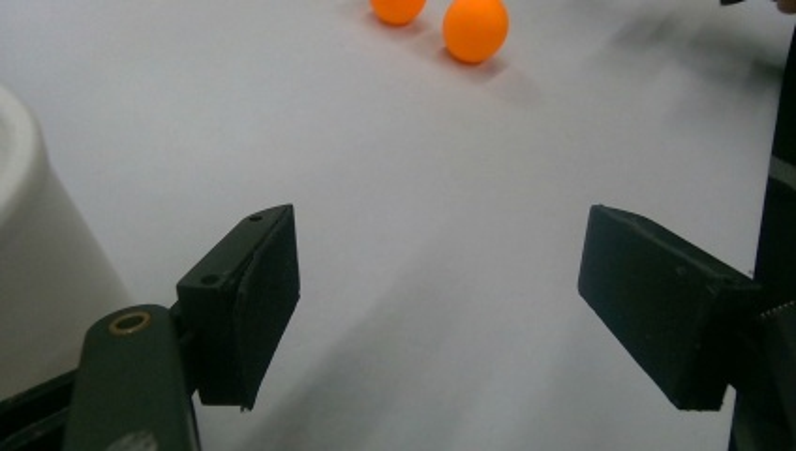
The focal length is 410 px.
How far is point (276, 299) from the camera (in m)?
0.085
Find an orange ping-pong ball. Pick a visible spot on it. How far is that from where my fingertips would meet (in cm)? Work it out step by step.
Where the fingertips would meet: at (434, 232), depth: about 11.2 cm
Orange ping-pong ball: at (481, 27), depth: about 23.5 cm
Ahead = object depth - fingertip depth = 23.5 - 11.2 = 12.3 cm
Right of the fingertips: about 3.8 cm
Down from the fingertips: about -11.7 cm
Total distance = sqrt(ahead^2 + right^2 + down^2) = sqrt(12.3^2 + 3.8^2 + (-11.7)^2) = 17.4 cm
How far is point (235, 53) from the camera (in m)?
0.234
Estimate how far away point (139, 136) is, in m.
0.185
